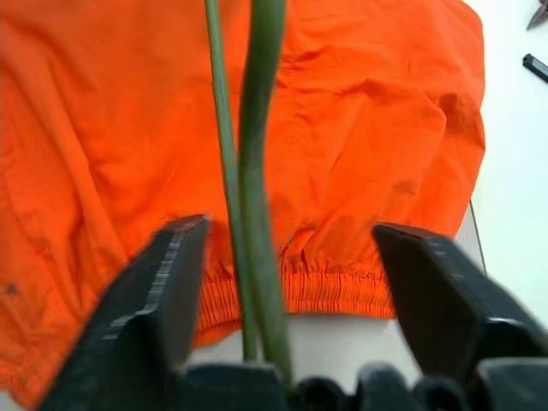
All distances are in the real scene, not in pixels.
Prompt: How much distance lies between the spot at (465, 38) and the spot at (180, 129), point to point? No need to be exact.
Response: About 0.27 meters.

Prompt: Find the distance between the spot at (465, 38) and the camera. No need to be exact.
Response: About 0.31 meters.

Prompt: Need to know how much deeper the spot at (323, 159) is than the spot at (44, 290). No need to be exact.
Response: About 0.06 meters.

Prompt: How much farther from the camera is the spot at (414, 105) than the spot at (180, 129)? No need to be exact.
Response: About 0.04 meters.

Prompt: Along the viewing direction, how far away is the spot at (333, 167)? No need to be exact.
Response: About 0.22 meters.

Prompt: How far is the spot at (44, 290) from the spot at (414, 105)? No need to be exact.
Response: About 0.25 meters.

